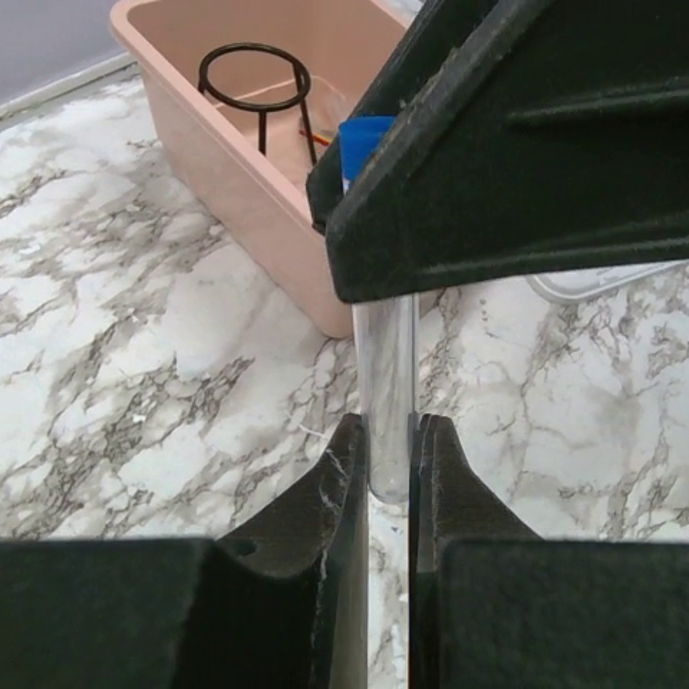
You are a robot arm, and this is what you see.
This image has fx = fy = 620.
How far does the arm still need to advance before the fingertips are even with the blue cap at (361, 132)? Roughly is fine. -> 2 centimetres
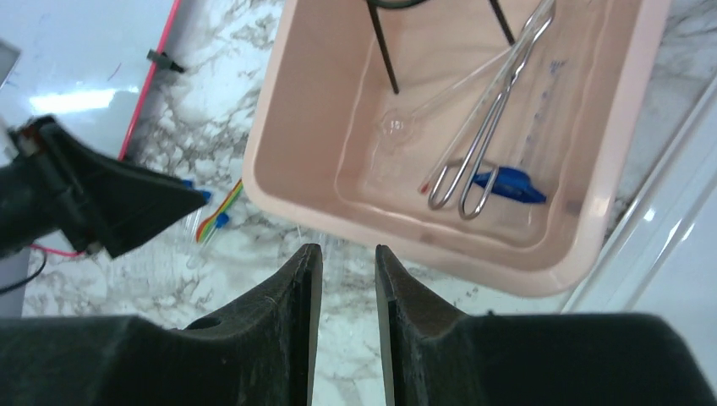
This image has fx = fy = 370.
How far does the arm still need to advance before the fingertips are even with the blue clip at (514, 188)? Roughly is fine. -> 10 centimetres
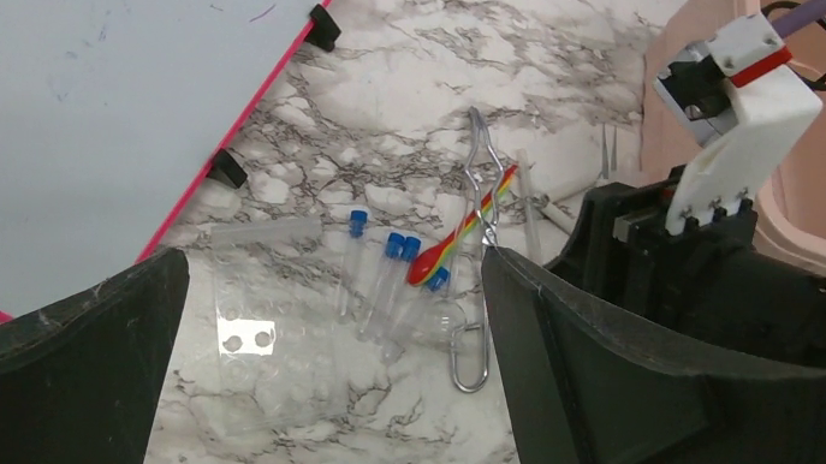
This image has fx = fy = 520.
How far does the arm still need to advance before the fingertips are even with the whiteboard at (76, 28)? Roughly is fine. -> 18 centimetres
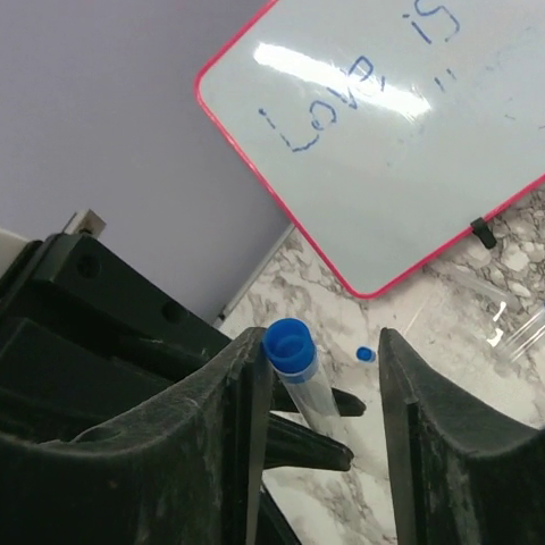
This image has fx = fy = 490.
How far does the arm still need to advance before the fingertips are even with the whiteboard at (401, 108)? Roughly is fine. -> 35 centimetres
